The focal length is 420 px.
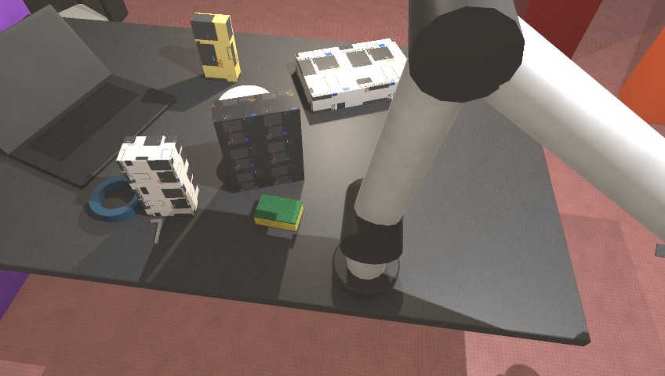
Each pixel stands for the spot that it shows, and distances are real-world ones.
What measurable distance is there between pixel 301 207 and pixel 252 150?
0.513ft

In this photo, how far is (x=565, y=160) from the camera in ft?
1.364

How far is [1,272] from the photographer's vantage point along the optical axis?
4.475 ft

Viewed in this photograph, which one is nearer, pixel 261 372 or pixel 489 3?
pixel 489 3

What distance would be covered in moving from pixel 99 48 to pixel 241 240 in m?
0.836

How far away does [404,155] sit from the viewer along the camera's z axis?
1.607 feet

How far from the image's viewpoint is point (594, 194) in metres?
1.736

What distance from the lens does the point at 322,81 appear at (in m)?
1.071

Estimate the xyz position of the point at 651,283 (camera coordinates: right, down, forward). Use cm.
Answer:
(114.3, 34.5, 149.0)

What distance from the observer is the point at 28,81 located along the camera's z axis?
997 millimetres

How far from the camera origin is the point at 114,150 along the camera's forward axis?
38.28 inches

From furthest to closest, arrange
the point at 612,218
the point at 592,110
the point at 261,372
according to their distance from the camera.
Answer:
the point at 612,218, the point at 261,372, the point at 592,110

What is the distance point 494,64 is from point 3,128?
1077 millimetres

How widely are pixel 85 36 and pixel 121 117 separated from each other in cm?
43.9

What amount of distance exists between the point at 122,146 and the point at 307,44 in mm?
697

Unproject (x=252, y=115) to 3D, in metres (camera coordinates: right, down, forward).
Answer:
(-0.146, -0.133, 0.761)

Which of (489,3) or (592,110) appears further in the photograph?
(592,110)

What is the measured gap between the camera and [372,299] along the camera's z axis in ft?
2.503

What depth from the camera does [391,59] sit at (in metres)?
1.135

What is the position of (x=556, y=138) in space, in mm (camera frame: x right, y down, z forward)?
(212, -47, 394)

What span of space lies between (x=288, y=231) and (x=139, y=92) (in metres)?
0.596

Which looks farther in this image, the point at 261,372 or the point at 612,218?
the point at 612,218

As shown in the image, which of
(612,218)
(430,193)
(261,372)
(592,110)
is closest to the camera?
(592,110)
